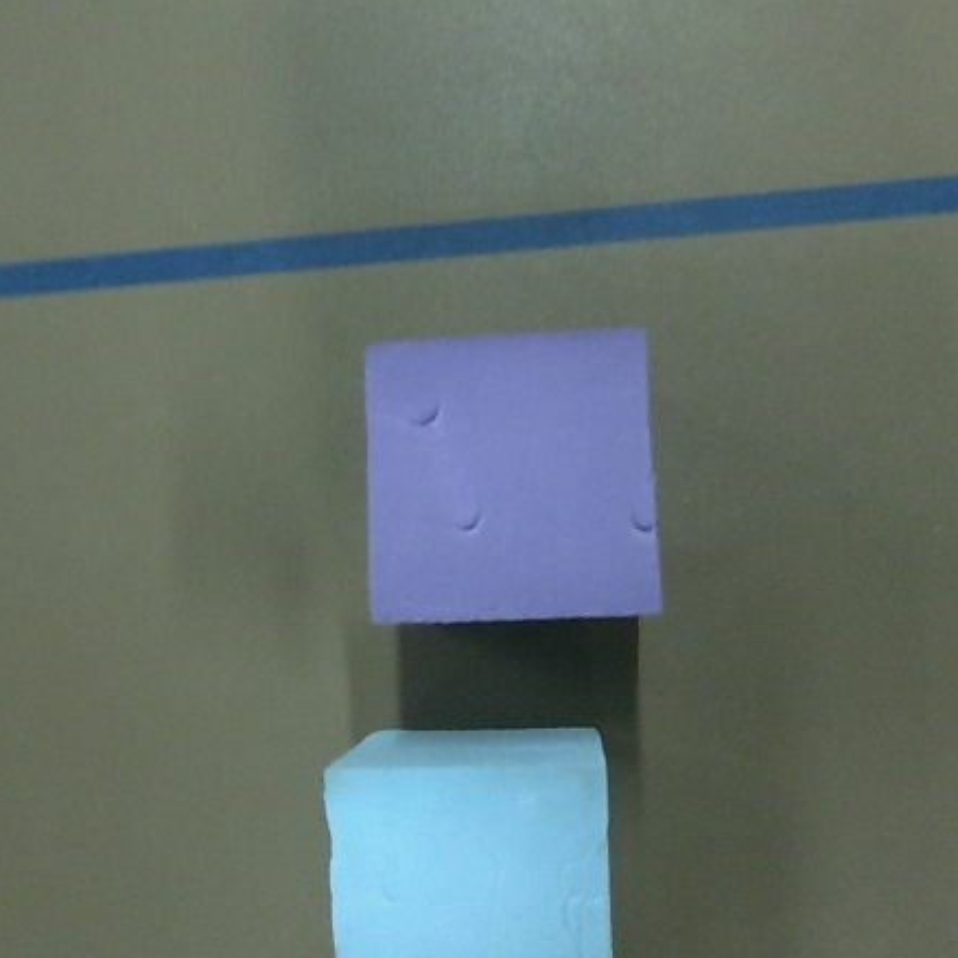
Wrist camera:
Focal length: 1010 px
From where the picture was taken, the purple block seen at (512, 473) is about 8 inches away.
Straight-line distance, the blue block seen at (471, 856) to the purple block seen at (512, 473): 3 inches.
